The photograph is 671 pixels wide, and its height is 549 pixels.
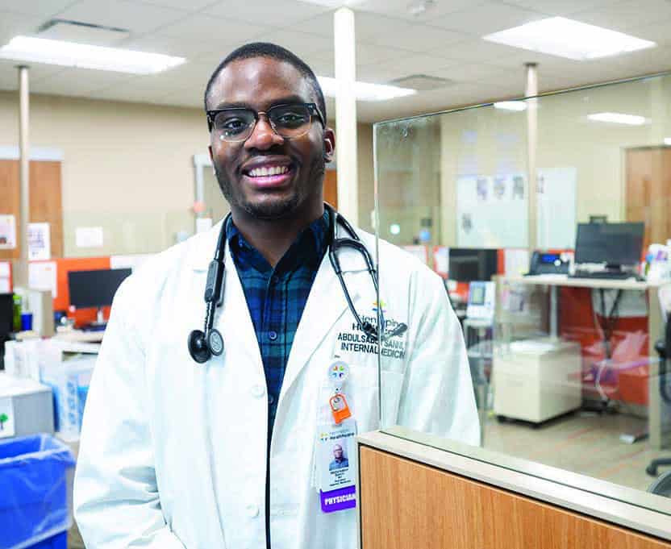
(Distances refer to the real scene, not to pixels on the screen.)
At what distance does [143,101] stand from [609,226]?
4.32 metres

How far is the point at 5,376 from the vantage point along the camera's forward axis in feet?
9.89

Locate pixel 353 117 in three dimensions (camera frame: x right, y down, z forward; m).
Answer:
(0.10, -0.82, 3.74)

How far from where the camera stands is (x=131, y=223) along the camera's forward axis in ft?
19.4

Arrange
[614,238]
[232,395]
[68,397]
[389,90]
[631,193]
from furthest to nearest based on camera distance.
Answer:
[389,90] → [614,238] → [631,193] → [68,397] → [232,395]

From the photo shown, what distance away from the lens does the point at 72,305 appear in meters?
5.42

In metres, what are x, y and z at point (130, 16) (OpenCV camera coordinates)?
(-1.16, -1.46, 4.04)

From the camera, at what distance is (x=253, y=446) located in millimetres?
1128

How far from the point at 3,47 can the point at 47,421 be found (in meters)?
3.00

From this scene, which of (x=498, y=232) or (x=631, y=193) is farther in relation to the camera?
(x=498, y=232)

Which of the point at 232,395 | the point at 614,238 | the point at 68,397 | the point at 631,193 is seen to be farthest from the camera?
the point at 614,238

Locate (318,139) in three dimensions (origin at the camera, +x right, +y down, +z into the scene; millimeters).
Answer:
(-28, -216, 1140)

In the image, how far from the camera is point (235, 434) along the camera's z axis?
114 centimetres

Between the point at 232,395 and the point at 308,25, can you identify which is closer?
the point at 232,395

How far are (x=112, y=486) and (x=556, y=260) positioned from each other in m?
4.30

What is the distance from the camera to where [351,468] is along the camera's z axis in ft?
3.72

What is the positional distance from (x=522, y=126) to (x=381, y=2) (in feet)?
6.76

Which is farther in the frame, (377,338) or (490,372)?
(490,372)

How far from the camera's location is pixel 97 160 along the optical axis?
255 inches

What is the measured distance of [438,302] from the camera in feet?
3.88

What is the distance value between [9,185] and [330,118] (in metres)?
3.57

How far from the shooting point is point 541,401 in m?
4.66

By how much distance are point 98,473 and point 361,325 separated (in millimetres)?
483
